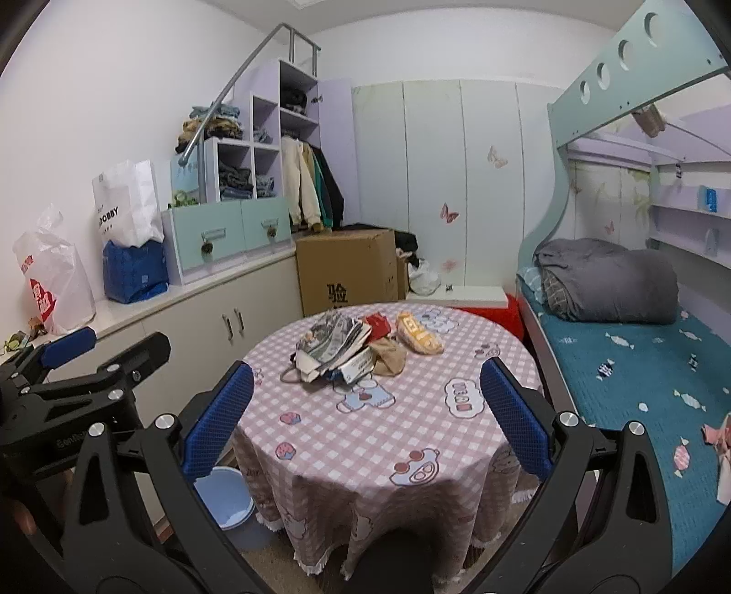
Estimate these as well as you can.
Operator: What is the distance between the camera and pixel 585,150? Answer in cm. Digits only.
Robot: 130.2
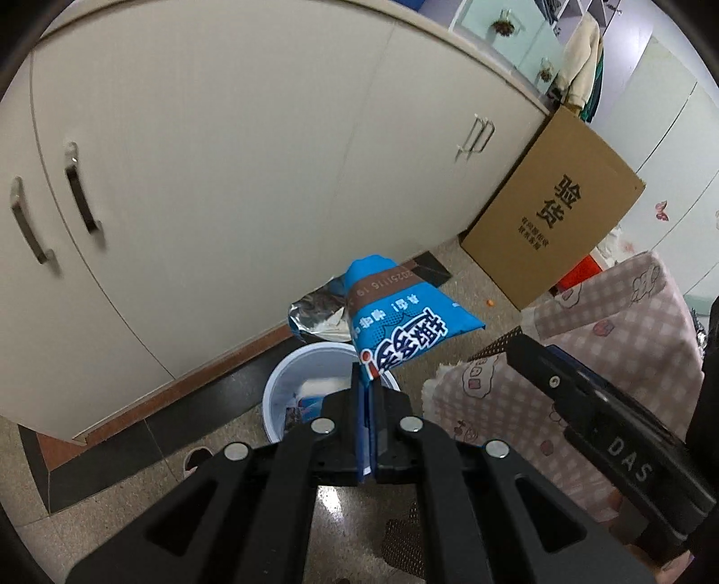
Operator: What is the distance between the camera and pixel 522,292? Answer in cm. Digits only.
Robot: 109.2
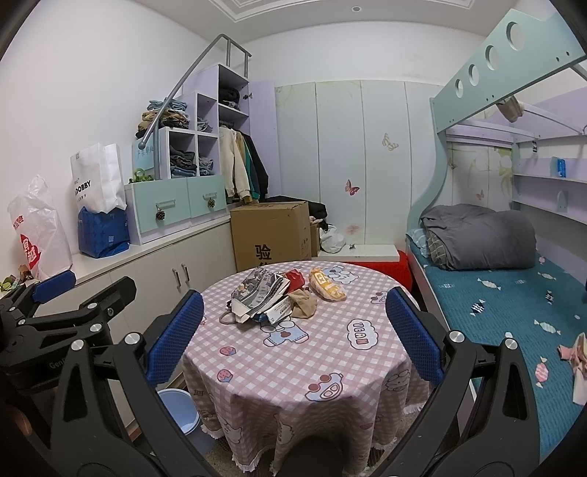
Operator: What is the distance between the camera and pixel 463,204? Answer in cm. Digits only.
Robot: 155.8
